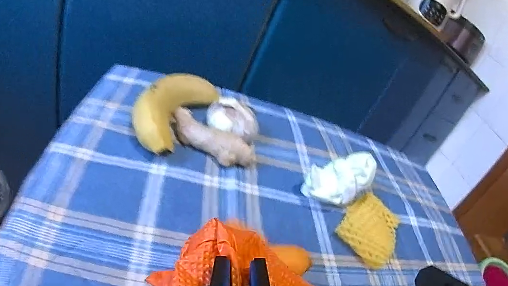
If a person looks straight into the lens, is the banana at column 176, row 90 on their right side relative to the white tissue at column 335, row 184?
yes
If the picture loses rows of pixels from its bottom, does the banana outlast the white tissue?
yes
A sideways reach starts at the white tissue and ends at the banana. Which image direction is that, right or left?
left
